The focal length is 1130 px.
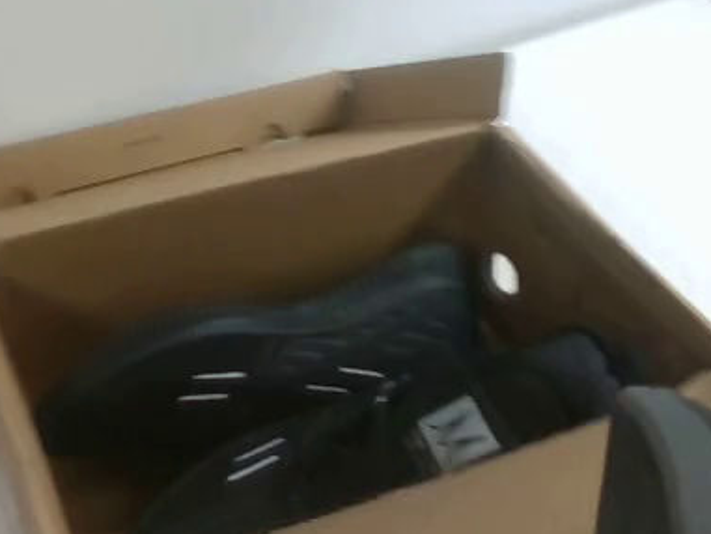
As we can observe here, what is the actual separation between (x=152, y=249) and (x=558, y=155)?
1.238 feet

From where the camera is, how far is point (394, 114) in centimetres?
74.9

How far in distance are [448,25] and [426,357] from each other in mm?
387

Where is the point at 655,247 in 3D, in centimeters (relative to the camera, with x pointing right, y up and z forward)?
(20.2, 1.4, 78.9)

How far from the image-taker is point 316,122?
829mm

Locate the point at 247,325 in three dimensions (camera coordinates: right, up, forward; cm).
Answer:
(-5.5, -3.0, 57.0)

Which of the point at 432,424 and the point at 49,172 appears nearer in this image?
the point at 432,424

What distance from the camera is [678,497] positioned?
7.5 cm

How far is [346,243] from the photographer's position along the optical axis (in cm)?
66.8

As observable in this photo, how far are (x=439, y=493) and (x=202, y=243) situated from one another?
0.693 ft

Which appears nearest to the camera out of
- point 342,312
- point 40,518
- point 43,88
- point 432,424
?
point 40,518

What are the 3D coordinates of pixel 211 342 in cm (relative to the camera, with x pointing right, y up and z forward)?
(-7.1, -3.8, 55.6)

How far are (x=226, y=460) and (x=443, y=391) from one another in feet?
0.350

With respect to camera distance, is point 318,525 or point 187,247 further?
point 187,247

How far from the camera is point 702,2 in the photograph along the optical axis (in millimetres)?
1067

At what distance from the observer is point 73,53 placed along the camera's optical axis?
2.367ft

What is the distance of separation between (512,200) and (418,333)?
0.337 ft

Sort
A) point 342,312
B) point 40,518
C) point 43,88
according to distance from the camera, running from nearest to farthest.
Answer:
point 40,518 → point 342,312 → point 43,88

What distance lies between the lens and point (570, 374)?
20.50 inches

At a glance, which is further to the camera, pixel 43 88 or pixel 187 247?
pixel 43 88

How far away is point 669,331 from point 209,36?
0.382 meters

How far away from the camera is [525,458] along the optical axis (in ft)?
1.607

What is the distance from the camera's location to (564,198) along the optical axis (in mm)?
614
